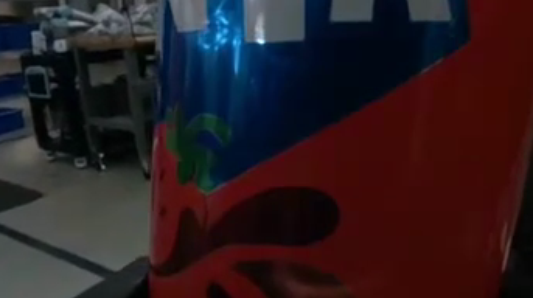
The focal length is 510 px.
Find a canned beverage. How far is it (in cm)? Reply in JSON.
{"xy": [358, 24], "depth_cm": 6.1}
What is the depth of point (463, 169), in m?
0.07
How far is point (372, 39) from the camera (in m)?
0.06
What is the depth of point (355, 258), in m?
0.07
